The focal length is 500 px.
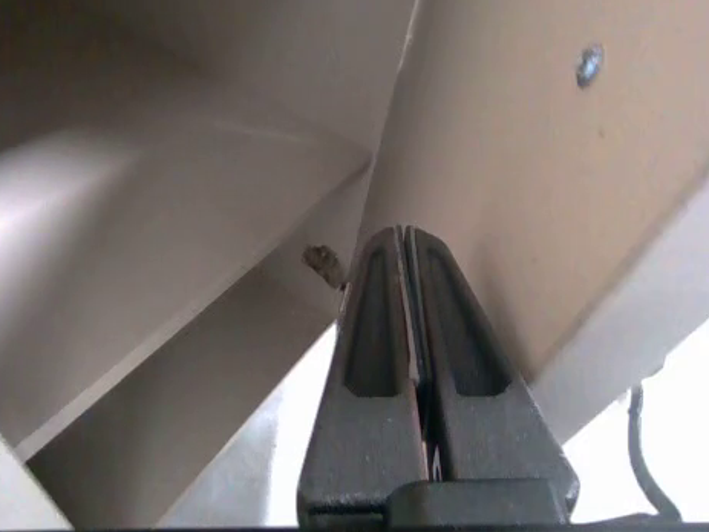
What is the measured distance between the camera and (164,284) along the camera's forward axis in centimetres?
34.4

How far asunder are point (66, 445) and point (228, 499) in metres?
0.230

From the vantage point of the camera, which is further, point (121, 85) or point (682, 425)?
point (682, 425)

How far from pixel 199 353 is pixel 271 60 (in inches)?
13.41

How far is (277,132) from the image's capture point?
1.593 feet

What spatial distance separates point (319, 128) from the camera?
0.501 metres

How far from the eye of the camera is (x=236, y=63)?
0.505 m

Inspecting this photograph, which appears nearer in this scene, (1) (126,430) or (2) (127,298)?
(2) (127,298)

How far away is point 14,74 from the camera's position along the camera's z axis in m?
0.478

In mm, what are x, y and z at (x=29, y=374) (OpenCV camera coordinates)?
(-181, 61, 279)

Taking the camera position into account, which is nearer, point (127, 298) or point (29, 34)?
point (127, 298)

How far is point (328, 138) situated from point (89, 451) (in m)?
0.397

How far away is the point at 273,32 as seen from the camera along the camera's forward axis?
465mm

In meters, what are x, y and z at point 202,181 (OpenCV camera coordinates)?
(-0.127, -0.070, 0.421)

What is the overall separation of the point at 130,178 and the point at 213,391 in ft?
0.895

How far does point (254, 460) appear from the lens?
2.278ft

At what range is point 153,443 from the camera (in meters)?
0.526

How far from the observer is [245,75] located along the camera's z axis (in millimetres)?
509

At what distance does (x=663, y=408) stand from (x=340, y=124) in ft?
2.704

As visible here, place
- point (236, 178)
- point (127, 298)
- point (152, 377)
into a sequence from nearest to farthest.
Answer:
point (127, 298)
point (236, 178)
point (152, 377)

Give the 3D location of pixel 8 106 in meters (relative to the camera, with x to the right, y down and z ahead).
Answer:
(-0.305, -0.140, 0.445)

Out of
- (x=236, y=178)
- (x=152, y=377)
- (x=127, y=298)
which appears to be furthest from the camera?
(x=152, y=377)

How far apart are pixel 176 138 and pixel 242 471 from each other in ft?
1.497
